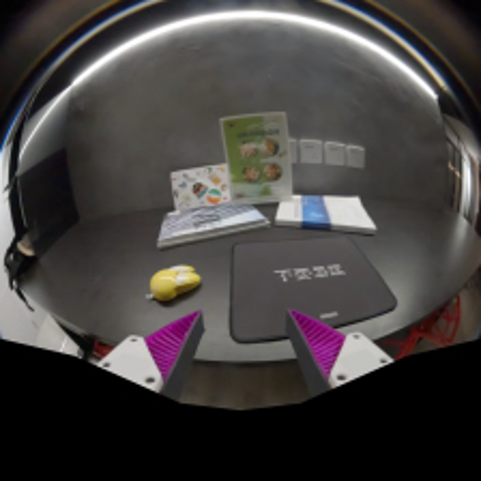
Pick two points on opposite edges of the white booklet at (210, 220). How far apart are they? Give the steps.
Actual size ≈ 30.7 cm
Endpoints: (159, 232), (257, 211)
Apparent size = √((257 - 159)² + (232 - 211)²) = 100 px
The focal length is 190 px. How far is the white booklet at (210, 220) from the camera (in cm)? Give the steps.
Distance = focal length × actual size / apparent size = 190 × 30.7 / 100 = 58.3 cm
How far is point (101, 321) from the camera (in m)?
0.246
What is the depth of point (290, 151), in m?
0.623
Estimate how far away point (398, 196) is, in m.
0.672
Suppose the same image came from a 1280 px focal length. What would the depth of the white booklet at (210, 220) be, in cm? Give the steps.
Distance = focal length × actual size / apparent size = 1280 × 30.7 / 100 = 393.0 cm
